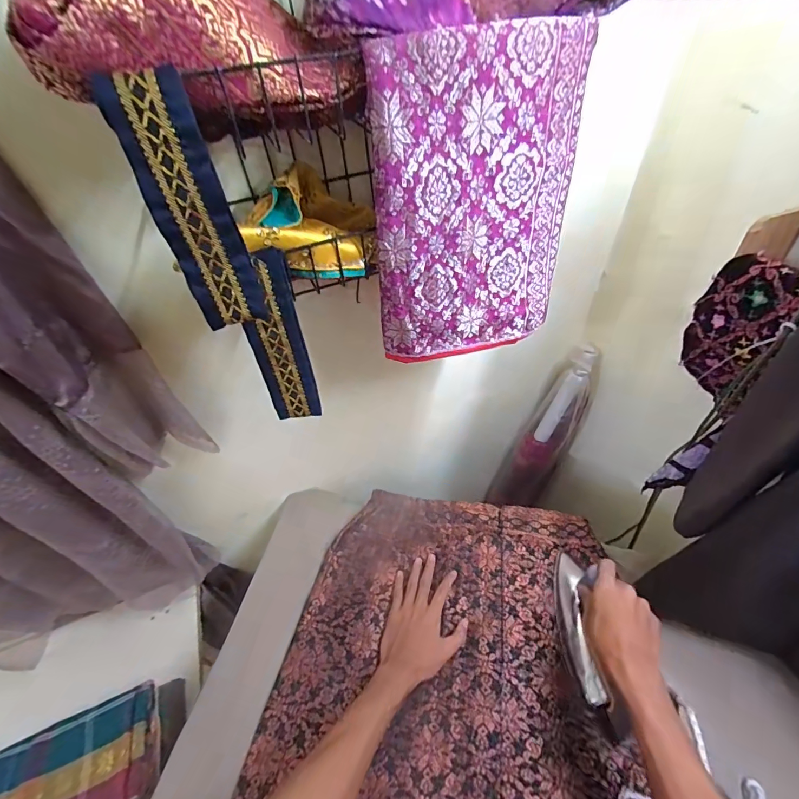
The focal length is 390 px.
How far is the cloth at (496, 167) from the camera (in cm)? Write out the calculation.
Opposite edges: (476, 24), (476, 351)
Physical span ≈ 33.1 cm
Span in the image = 351 − 24 = 327 px
Depth = focal length × physical span ÷ span in the image = 390 × 33.1 ÷ 327 = 39.5 cm
